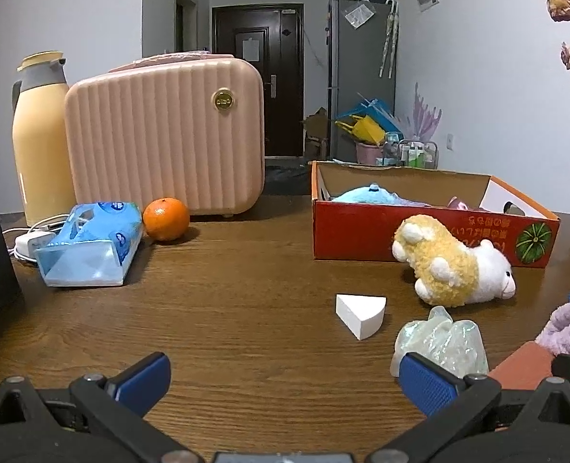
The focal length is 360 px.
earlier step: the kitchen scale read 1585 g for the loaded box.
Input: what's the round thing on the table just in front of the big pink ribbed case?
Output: an orange
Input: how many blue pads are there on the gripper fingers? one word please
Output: two
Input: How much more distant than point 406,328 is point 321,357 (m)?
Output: 0.04 m
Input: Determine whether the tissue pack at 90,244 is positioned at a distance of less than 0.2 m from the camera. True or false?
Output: False
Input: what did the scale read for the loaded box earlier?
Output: it read 1585 g.
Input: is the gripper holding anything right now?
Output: no, the gripper is open and isn't holding anything.
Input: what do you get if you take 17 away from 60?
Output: it's 43
